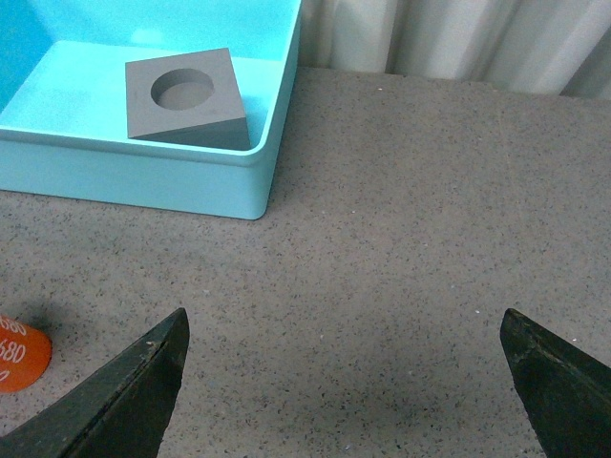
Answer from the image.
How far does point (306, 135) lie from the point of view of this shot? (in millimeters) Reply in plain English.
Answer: The depth is 397 mm.
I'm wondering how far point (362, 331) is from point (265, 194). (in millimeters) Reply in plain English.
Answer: roughly 137 mm
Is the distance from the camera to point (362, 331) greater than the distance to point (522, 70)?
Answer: no
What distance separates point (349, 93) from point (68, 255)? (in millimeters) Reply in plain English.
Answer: I get 330 mm.
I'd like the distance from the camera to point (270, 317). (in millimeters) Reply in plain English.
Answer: Estimated at 300 mm.
